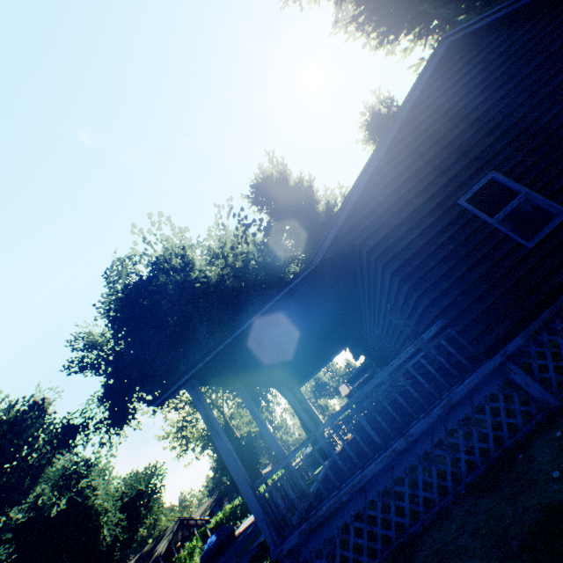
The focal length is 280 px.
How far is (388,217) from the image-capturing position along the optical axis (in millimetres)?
6316

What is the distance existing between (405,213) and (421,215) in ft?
1.11

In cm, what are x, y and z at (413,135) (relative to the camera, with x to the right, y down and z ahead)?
(323, -355, 687)

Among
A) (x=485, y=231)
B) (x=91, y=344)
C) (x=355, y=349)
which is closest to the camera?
(x=485, y=231)

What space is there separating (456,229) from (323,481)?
760 cm

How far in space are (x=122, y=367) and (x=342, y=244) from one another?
26693mm

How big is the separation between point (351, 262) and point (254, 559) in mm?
13139

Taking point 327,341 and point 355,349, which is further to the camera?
point 355,349

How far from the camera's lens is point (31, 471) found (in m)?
27.1

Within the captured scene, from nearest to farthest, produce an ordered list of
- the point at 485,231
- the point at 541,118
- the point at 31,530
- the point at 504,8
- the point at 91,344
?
1. the point at 485,231
2. the point at 541,118
3. the point at 504,8
4. the point at 91,344
5. the point at 31,530

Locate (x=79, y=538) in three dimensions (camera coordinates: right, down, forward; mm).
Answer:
(-29315, 37362, 40875)

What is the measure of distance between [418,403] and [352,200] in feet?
17.8

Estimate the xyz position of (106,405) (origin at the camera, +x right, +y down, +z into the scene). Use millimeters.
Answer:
(-18119, 12851, 29062)

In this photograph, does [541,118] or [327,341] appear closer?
[541,118]

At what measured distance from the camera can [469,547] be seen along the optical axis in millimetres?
3342

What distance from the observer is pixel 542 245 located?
524cm

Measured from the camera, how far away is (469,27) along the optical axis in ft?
22.5

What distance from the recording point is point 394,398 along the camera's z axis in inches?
528

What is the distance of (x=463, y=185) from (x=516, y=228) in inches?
481

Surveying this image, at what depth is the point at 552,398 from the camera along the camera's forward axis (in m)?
4.46

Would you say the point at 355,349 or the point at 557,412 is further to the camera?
the point at 355,349

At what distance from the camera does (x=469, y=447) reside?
5.66 meters

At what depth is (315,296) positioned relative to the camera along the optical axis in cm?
750
